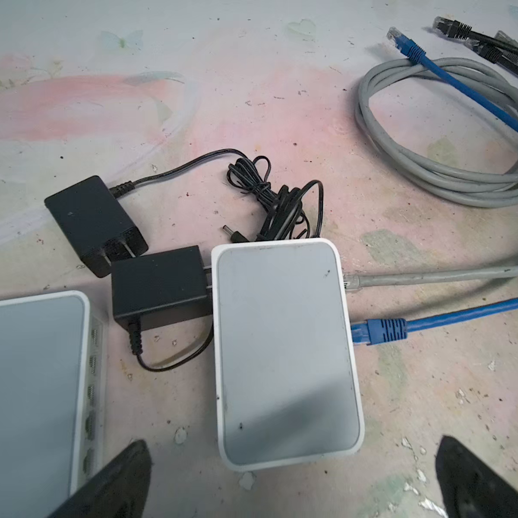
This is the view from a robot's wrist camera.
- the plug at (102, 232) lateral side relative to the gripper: Left
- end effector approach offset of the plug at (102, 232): 11 cm
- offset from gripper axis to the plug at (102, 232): Left by 11 cm, up by 4 cm
